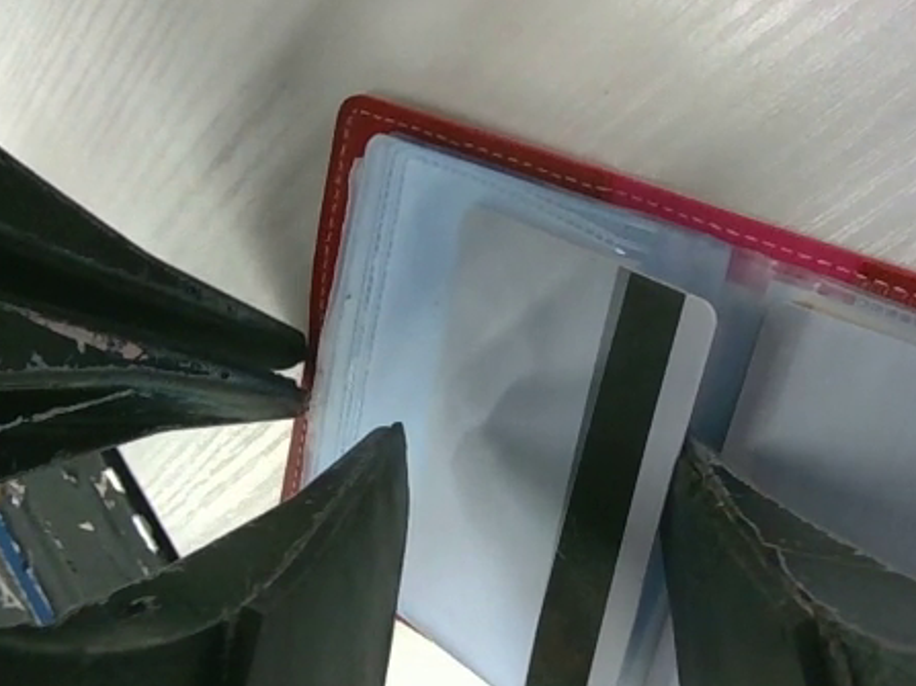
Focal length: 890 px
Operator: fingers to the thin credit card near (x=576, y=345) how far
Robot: 1.9 cm in a straight line.
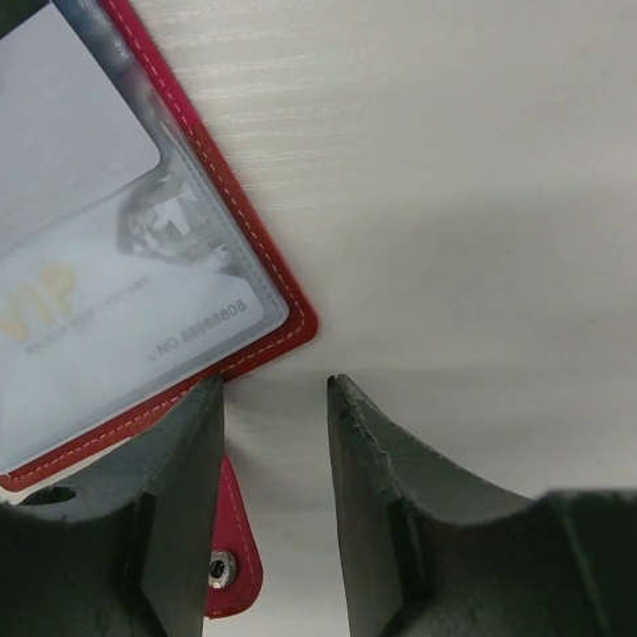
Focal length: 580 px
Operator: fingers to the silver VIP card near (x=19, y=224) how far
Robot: 7.2 cm in a straight line.
